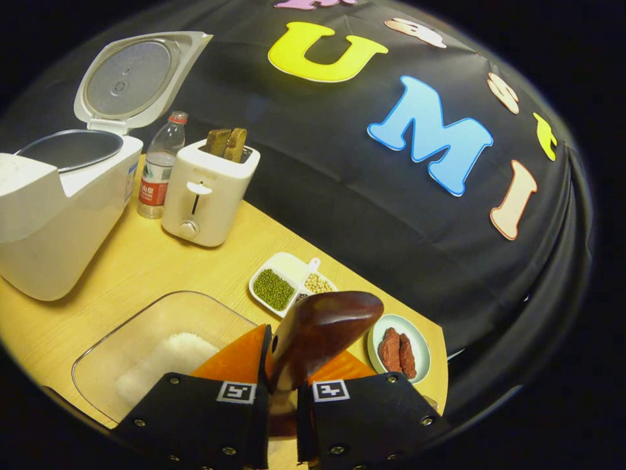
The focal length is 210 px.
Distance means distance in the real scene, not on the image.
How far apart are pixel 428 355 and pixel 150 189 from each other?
2.158 ft

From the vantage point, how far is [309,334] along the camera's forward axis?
0.06 metres

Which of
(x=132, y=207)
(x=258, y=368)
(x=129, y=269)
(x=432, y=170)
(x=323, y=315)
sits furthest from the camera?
(x=432, y=170)

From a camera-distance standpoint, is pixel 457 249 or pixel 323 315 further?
pixel 457 249

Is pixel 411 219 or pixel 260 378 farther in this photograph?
pixel 411 219

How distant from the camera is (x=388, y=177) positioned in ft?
1.76

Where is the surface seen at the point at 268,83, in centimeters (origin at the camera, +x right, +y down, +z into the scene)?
(-10.7, -51.1, 45.7)

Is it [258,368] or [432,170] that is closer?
[258,368]

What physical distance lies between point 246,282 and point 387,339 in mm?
293

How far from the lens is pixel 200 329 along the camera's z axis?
0.20 m

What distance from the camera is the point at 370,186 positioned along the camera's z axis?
55.4cm

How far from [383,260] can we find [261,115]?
0.61m

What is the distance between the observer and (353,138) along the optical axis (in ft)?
1.67

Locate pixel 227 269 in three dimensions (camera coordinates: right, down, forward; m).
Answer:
(-0.139, 0.064, 0.320)

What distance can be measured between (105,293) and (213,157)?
263 mm

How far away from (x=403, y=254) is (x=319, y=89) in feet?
1.96

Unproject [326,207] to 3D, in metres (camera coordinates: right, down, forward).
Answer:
(0.039, -0.089, 0.593)

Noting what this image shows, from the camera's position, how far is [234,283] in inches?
11.98

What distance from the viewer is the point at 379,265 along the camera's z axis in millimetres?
627

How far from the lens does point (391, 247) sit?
60.2cm

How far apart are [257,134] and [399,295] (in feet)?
2.38

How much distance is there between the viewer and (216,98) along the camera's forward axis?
18.64 inches

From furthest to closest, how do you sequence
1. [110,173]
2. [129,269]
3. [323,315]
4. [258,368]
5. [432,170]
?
[432,170], [129,269], [110,173], [258,368], [323,315]
